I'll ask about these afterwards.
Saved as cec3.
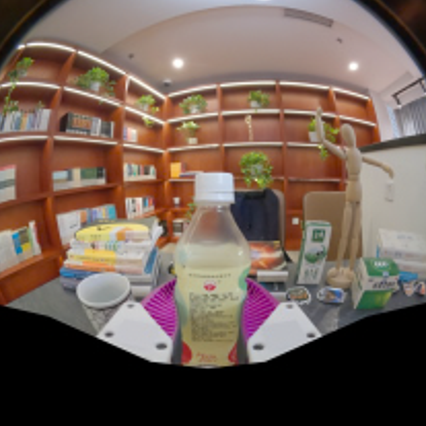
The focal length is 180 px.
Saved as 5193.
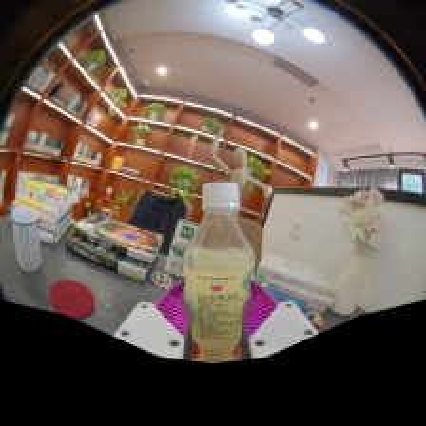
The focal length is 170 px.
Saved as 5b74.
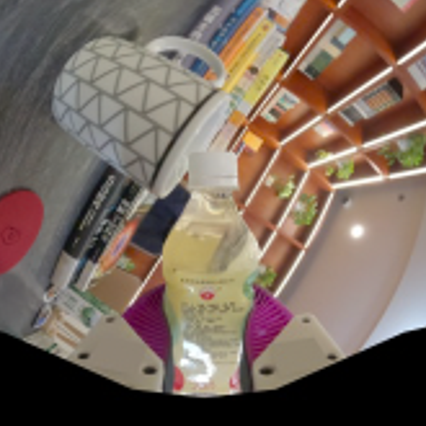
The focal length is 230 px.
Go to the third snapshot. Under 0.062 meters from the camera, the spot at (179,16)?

no

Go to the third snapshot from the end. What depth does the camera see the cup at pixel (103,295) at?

about 0.20 meters

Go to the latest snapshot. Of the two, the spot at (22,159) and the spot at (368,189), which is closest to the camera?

the spot at (22,159)

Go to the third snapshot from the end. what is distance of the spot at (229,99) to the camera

about 2.11 meters

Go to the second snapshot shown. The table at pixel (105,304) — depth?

about 0.18 meters

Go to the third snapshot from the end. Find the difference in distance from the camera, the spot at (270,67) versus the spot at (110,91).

about 0.41 meters

